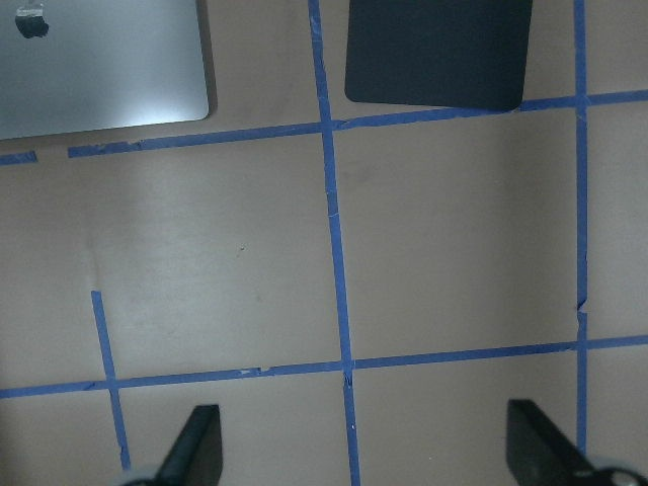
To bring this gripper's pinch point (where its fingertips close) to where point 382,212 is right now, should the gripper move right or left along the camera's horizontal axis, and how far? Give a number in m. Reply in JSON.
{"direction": "right", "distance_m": 0.040}

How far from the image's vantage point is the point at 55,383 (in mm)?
487

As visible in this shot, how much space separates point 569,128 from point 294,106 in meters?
0.26

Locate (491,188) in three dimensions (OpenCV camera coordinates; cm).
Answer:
(15.6, -4.9, 45.1)

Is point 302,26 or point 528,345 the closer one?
point 302,26

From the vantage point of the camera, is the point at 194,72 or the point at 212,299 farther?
the point at 212,299

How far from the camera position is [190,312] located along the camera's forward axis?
0.47 m

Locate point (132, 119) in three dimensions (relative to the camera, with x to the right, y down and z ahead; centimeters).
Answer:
(-18.6, -11.3, 43.9)

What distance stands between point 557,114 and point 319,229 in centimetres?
25.0

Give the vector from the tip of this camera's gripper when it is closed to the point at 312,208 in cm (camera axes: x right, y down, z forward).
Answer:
(-2.8, -9.1, 29.6)

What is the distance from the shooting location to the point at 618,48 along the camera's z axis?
0.43 meters

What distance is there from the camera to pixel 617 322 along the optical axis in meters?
0.47

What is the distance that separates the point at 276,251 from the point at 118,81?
0.22m

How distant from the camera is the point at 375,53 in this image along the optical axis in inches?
17.01

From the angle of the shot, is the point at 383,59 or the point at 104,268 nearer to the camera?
the point at 383,59

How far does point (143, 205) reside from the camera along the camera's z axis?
0.46 meters

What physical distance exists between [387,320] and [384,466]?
16.2cm

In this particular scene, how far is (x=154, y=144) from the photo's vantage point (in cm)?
44.8

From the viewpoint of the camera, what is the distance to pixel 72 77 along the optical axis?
0.43 m

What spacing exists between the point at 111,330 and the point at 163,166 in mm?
177

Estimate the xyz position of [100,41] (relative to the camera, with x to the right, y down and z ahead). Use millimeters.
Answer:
(-210, -183, 428)

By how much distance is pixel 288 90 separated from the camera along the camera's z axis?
43.9cm

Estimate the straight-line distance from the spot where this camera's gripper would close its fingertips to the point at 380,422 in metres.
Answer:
0.36

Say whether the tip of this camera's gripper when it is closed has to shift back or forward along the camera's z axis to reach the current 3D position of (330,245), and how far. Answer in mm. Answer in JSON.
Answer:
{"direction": "forward", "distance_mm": 302}

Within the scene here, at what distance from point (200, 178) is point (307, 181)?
10.3 centimetres
